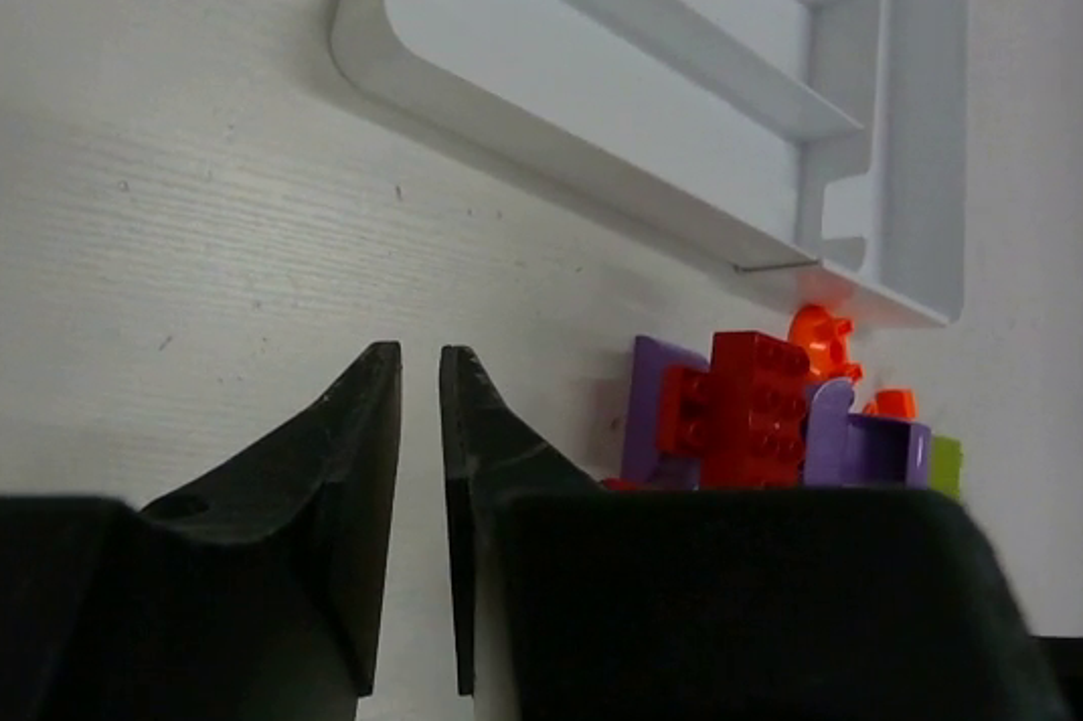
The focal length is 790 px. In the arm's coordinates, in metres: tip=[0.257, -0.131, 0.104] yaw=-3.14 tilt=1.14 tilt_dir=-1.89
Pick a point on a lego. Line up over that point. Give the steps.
Lego: at (818, 333)
Going straight down, the gripper lands at: (245, 375)
Error right in the picture ~ 0.291 m
Error up in the picture ~ 0.024 m
Picture right, in the arm's axes = (cos(yaw), sin(yaw)) = (cos(-3.14), sin(-3.14)) = (-1.000, -0.002)
Picture up, in the arm's axes = (-sin(yaw), cos(yaw)) = (0.002, -1.000)
Move = error right * picture right + error up * picture up = 0.291 * (-1.000, -0.002) + 0.024 * (0.002, -1.000) = (-0.291, -0.025) m
New position = tip + move = (0.257, -0.131) + (-0.291, -0.025) = (-0.034, -0.156) m
Distance to move = sqrt((-0.291)**2 + (-0.025)**2) = 0.292 m
Lined up already (within 0.02 m)? 0.292 >= 0.02, so no
